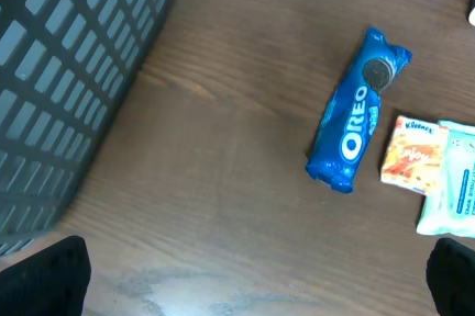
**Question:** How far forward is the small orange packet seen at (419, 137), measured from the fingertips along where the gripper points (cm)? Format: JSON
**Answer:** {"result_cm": 25.9}

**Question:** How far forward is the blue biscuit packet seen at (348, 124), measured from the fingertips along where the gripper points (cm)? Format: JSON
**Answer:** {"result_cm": 27.3}

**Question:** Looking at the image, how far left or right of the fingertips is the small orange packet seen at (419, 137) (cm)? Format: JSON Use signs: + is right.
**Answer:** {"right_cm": 16.9}

